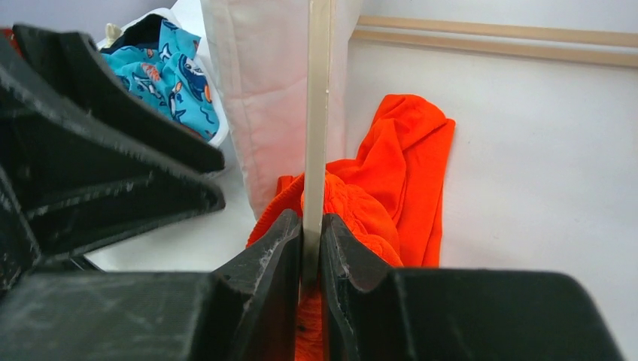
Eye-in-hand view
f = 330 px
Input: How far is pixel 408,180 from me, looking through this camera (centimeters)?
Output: 40.5 centimeters.
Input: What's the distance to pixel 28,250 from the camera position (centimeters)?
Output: Estimated at 12.9 centimeters.
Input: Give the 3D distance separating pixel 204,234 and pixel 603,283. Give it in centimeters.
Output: Best guess: 47.6 centimeters.
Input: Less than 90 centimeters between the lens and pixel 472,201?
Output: Yes.
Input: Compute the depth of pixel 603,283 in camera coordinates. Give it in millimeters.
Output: Pixel 603,283 sits about 323 millimeters away.
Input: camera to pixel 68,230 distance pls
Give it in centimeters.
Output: Roughly 14.3 centimeters from the viewpoint.
